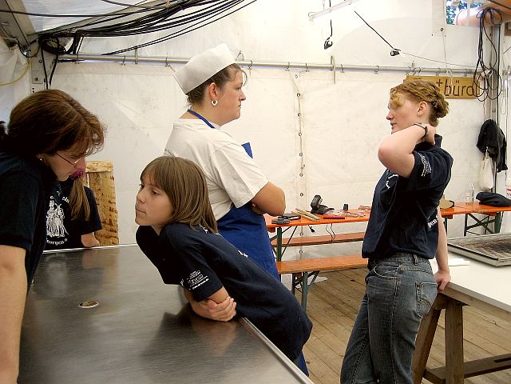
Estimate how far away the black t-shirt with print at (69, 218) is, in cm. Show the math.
Opposite edges: (71, 178), (71, 249)
Real size ≈ 33.4 cm
Apparent size = 249 - 178 = 71 px
Focal length ≈ 500 px
Distance from the camera = focal length · real size / apparent size = 500 · 33.4 / 71 = 235.2 cm
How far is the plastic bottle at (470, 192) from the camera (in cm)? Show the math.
Opposite edges: (470, 182), (469, 202)
Real size ≈ 23.3 cm
Apparent size = √((470 - 469)² + (202 - 182)²) = 20 px
Distance from the camera = focal length · real size / apparent size = 500 · 23.3 / 20 = 582.5 cm
